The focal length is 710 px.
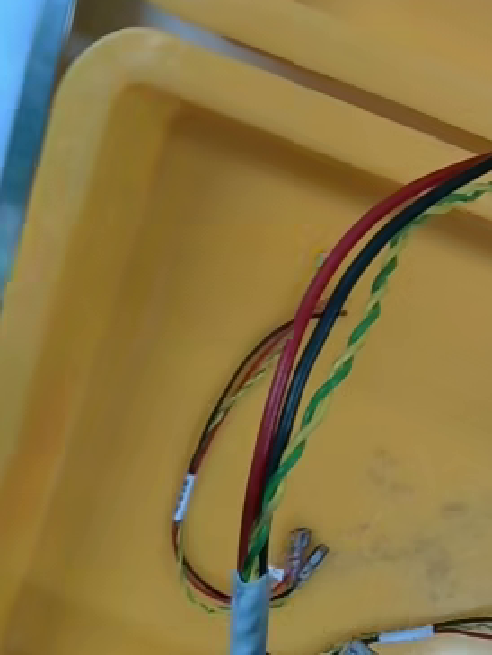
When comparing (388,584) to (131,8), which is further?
(388,584)

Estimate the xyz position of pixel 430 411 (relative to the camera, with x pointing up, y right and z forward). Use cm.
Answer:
(-3.4, 7.3, 28.1)

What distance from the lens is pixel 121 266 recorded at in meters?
0.279

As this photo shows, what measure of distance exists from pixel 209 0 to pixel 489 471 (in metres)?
0.204

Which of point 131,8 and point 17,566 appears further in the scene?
point 17,566

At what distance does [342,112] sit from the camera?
0.644 feet

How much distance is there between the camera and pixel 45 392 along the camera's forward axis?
0.250 m

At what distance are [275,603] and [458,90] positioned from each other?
22.4cm

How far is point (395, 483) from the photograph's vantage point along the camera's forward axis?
11.43 inches

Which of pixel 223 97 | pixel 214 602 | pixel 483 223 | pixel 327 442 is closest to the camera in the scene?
pixel 223 97

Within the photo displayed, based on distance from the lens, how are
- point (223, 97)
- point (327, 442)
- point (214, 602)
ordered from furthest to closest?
point (214, 602), point (327, 442), point (223, 97)

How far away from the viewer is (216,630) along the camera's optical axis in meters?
0.318

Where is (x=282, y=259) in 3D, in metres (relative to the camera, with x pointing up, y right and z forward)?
(0.026, 0.014, 0.272)

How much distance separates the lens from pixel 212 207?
0.271 metres

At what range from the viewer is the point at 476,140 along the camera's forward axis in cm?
19.6

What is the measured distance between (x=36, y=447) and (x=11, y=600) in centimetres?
10.2

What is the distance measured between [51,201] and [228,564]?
178 mm

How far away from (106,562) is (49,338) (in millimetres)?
134

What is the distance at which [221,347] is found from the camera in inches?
11.18

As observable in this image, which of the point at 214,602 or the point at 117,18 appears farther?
the point at 214,602

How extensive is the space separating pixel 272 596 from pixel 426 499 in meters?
0.080

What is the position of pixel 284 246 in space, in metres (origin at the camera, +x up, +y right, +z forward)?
(0.031, 0.015, 0.271)

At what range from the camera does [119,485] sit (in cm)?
30.5
